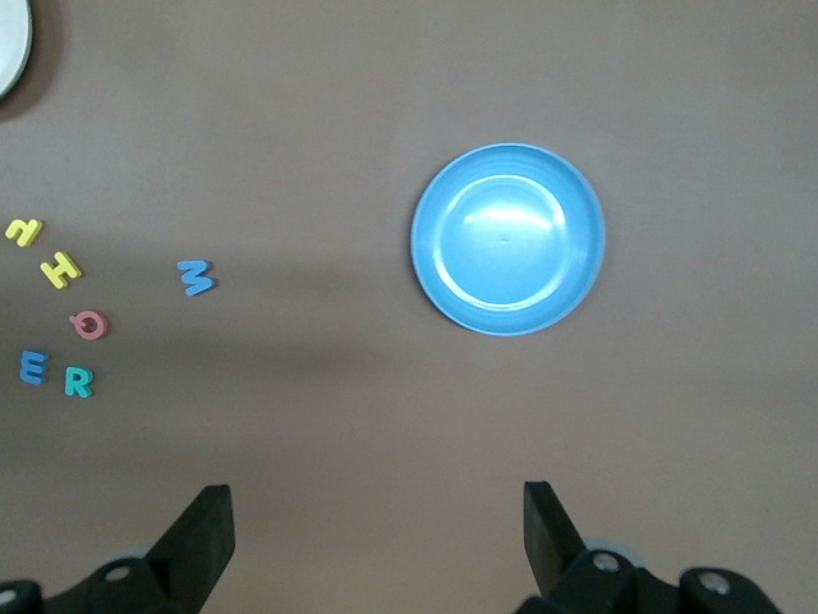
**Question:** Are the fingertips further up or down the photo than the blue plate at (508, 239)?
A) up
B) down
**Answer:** B

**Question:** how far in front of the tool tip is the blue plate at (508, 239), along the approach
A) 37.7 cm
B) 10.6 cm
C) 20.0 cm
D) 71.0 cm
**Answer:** A

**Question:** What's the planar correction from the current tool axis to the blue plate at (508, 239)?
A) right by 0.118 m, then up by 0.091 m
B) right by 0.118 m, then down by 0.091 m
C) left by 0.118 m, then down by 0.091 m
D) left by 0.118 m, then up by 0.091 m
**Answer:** A

